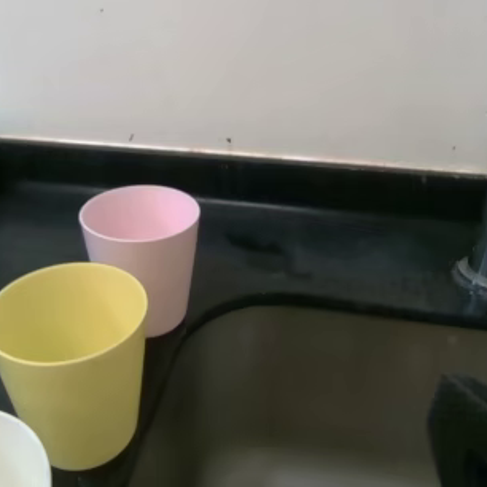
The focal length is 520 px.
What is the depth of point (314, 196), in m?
0.495
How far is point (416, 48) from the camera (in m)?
0.433
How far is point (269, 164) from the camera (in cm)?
49.4
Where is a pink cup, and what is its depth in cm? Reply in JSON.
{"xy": [139, 218], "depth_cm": 36.0}
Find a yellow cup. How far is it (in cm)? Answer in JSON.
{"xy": [64, 319], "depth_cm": 28.4}
